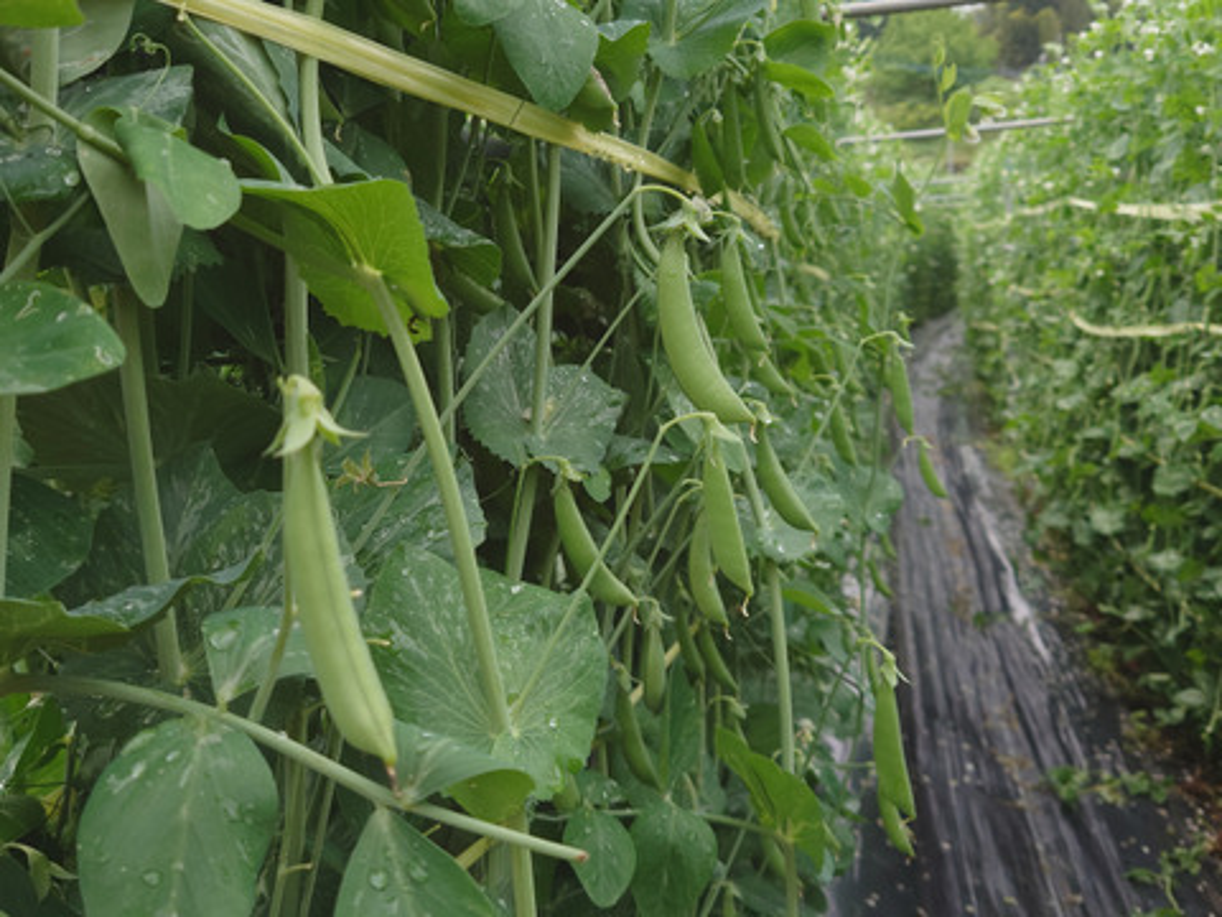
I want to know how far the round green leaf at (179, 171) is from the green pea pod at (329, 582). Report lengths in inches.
3.9 inches
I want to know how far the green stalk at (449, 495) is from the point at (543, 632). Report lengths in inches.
4.4 inches
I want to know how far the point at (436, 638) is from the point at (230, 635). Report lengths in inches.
2.9 inches
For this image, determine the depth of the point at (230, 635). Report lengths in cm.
35.1 centimeters
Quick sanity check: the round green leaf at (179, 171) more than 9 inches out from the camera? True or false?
true
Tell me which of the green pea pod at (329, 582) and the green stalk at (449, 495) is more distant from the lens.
the green stalk
